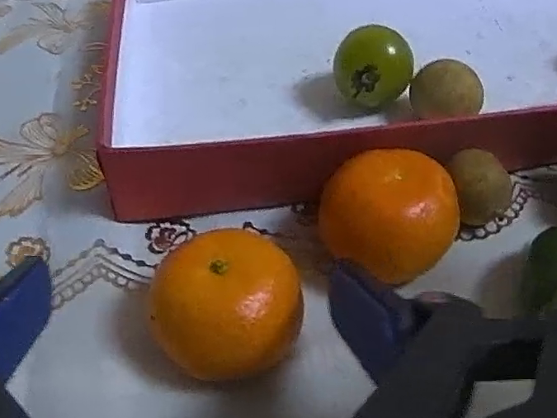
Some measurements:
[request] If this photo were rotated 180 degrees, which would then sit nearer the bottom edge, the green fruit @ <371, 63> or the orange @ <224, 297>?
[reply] the green fruit
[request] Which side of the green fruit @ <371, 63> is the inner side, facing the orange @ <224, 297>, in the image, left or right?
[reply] left
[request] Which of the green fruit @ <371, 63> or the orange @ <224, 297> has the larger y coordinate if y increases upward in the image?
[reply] the green fruit
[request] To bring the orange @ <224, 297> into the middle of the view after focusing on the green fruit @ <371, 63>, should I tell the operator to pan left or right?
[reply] left
